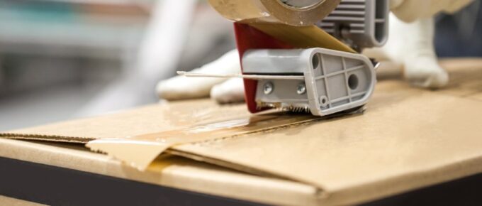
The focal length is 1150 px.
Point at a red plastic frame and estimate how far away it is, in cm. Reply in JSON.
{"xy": [254, 42], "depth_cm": 94.9}
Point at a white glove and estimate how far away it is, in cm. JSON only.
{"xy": [207, 83], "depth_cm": 114.3}
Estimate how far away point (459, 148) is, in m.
0.83
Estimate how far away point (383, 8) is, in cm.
100.5
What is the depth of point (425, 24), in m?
1.18
